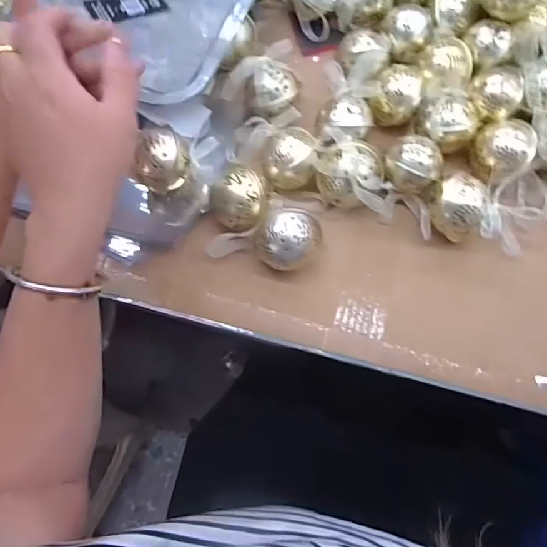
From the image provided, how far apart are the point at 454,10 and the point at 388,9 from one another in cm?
6.8

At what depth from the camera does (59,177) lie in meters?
0.254

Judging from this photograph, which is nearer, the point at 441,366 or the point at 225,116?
the point at 441,366

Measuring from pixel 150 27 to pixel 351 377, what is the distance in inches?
20.69

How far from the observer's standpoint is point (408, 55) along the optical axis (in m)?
0.417

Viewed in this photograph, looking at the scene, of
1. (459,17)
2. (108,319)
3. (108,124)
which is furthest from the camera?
(108,319)

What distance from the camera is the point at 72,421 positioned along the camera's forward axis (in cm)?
31.3

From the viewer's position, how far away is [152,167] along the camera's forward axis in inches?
14.31

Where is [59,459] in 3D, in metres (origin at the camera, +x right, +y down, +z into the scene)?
(-0.141, 0.121, 0.304)

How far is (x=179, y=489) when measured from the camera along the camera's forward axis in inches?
23.11

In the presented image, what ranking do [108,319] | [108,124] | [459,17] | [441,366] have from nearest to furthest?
[108,124], [441,366], [459,17], [108,319]

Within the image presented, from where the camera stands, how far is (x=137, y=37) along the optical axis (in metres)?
0.410

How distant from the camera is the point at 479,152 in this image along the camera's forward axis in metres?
0.390

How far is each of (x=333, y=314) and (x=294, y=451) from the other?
1.135ft

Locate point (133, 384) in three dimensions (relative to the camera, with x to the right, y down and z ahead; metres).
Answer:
(-0.365, 0.284, 1.181)

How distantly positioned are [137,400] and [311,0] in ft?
3.464

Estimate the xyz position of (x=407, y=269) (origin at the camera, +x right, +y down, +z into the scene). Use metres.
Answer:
(0.129, -0.006, 0.412)

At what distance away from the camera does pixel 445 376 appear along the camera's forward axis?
1.217 ft

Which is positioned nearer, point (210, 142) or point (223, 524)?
point (223, 524)

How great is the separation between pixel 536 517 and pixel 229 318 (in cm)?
68.5

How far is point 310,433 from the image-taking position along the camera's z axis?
2.159 feet

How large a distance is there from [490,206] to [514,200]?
0.222ft

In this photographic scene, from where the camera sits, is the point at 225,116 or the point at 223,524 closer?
the point at 223,524
